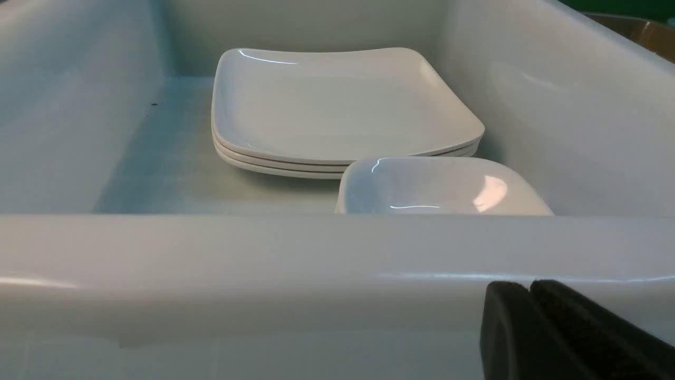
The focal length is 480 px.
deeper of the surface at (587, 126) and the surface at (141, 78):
the surface at (141, 78)
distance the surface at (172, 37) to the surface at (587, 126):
17.1 inches
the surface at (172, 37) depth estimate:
21.1 inches
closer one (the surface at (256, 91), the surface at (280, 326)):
the surface at (280, 326)
